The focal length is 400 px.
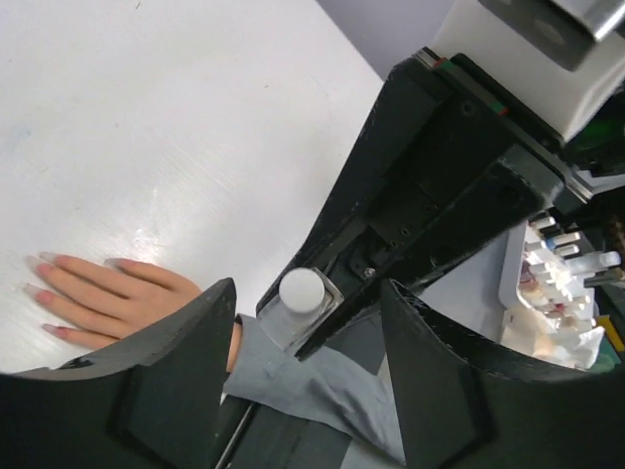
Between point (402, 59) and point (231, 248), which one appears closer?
point (231, 248)

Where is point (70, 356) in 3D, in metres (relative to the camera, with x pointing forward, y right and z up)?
(0.331, -0.207, -0.104)

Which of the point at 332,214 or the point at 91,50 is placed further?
the point at 91,50

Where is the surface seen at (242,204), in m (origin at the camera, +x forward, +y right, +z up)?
(0.469, -0.083, 0.036)

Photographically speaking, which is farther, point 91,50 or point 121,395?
point 91,50

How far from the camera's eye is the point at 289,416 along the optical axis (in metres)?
0.430

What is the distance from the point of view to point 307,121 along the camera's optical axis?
0.566 metres

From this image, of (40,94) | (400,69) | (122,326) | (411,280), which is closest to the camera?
(400,69)

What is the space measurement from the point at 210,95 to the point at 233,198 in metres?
0.132

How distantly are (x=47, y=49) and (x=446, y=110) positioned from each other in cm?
41.4

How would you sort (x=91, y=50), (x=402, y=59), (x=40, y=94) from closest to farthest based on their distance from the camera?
1. (x=40, y=94)
2. (x=91, y=50)
3. (x=402, y=59)

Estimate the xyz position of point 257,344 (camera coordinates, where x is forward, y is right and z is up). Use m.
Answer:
(0.383, -0.054, -0.107)

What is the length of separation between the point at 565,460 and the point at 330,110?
595mm

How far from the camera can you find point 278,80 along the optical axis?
1.817ft

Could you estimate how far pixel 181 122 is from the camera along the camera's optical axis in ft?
1.475

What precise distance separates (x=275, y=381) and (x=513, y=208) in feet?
1.043

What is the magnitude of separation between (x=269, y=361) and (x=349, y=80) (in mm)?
468

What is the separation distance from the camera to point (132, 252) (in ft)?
1.257

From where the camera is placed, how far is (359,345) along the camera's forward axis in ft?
1.667

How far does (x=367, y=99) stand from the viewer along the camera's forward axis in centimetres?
66.1

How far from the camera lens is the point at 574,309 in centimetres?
77.2

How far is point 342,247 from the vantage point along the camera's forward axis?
6.93 inches

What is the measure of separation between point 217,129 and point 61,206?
7.56 inches
